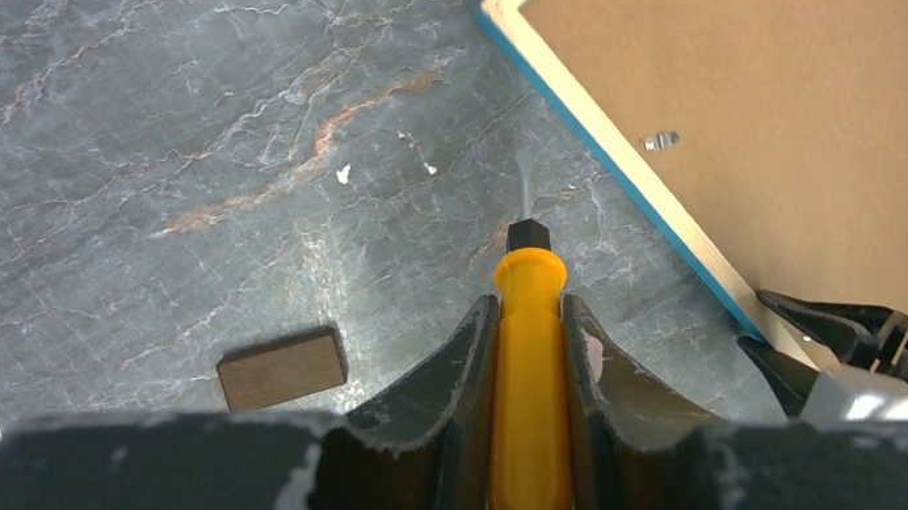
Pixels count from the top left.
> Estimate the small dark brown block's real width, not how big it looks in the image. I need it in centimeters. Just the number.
3.2
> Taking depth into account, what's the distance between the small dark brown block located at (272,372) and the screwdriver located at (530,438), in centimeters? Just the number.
24.2
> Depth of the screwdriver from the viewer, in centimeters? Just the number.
10.3
